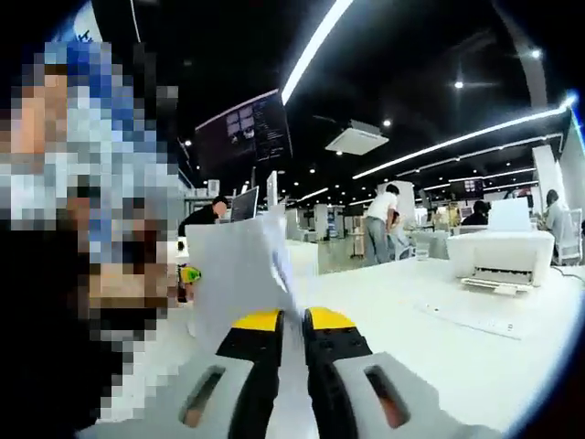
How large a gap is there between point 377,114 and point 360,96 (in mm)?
568

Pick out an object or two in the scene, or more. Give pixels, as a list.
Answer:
- printer [514, 255]
- white table [439, 347]

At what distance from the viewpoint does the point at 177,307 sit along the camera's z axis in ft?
1.304

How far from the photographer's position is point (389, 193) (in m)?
2.642

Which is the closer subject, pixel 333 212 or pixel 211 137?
pixel 211 137

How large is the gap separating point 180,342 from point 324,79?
9.346 feet

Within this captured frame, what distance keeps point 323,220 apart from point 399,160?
264.7 centimetres

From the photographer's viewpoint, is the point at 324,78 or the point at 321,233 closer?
the point at 324,78

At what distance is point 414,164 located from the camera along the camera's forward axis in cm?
443.8

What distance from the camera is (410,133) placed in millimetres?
3008

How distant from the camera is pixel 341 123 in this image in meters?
2.887

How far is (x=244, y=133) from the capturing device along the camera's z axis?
2.803 feet

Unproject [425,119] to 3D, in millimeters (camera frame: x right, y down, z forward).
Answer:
(2373, -1852, 2476)

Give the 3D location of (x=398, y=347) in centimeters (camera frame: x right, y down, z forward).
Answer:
(17.0, 20.3, 22.9)

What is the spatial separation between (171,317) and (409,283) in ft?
2.311

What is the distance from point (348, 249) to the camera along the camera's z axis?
5174 millimetres

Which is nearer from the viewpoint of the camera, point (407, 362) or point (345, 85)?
point (407, 362)

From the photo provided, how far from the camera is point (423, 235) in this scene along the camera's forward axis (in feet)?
2.964
